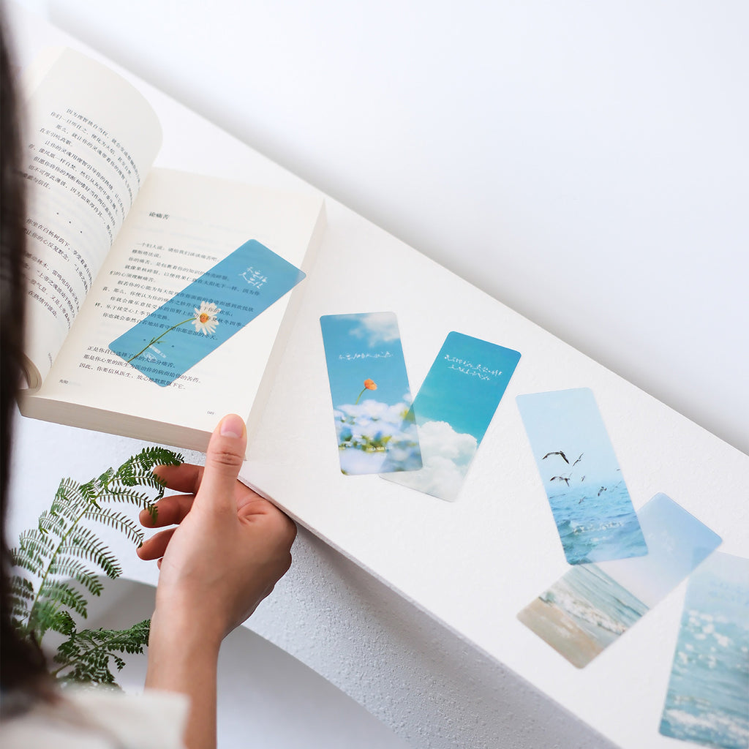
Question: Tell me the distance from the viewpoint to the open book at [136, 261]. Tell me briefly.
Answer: Somewhere near 75.3 cm.

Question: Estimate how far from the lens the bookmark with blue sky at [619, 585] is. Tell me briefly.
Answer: Somewhere near 65.8 cm.

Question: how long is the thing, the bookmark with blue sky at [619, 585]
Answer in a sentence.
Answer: It comes to about 12.9 cm.

